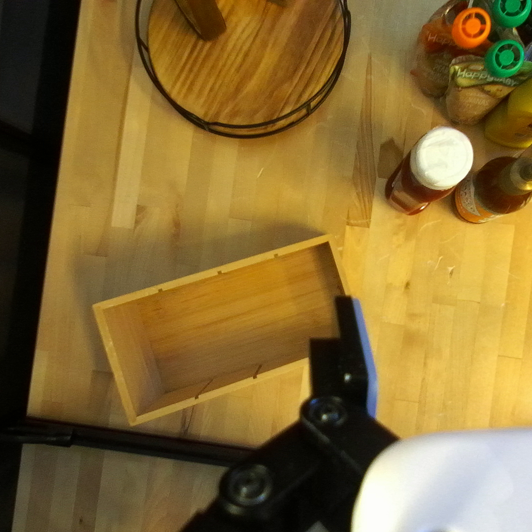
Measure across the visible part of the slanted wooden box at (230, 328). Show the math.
Physical size: about 26.8 cm
Edges: (111, 365), (345, 293)
Apparent size = sqrt((345 - 111)^2 + (365 - 293)^2) = 245 px
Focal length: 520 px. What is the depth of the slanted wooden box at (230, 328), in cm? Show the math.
Depth = focal length * physical size / apparent size = 520 * 26.8 / 245 = 56.9 cm
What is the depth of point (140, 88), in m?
0.625
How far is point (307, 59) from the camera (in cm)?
59.5
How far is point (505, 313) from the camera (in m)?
0.609
